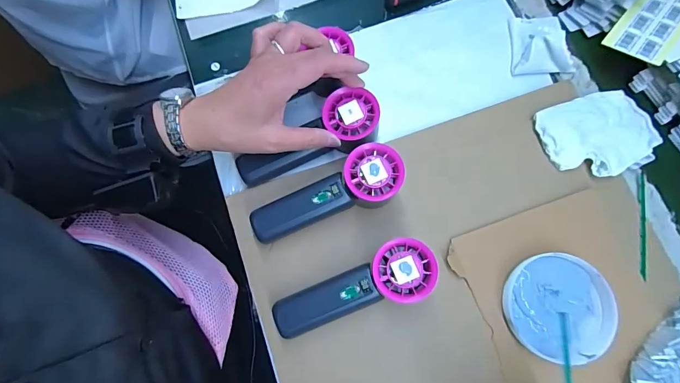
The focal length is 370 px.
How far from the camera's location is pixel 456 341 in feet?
1.210

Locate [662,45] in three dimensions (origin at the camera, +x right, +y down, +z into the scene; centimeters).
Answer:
(34.8, -15.8, 40.6)

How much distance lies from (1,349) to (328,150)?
28.6 cm

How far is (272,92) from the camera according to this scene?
0.310 m

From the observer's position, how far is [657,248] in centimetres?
38.9

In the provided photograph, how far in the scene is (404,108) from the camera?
420 mm

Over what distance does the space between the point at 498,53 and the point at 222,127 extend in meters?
0.334

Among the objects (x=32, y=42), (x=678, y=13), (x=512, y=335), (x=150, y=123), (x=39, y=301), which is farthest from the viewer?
(x=32, y=42)

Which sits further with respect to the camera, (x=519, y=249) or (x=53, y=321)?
(x=519, y=249)

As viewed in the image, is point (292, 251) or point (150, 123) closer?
point (150, 123)

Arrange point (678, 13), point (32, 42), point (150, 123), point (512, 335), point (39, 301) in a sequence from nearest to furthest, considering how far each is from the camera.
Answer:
point (39, 301) → point (150, 123) → point (512, 335) → point (678, 13) → point (32, 42)

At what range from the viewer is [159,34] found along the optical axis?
0.610 m

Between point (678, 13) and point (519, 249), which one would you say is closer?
point (519, 249)

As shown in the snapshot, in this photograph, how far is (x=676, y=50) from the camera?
1.312 ft

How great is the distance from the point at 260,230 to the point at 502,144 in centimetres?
27.7

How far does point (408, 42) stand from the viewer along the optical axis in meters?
0.444

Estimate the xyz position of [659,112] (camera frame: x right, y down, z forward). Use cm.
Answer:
(36.9, -9.1, 43.3)

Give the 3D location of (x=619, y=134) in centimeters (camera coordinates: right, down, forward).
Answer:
(30.0, -6.1, 40.2)

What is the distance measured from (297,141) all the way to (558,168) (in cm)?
28.6

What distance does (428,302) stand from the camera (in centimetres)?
37.9

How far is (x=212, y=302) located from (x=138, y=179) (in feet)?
0.549

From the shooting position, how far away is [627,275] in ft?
1.254

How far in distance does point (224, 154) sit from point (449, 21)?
31.4cm
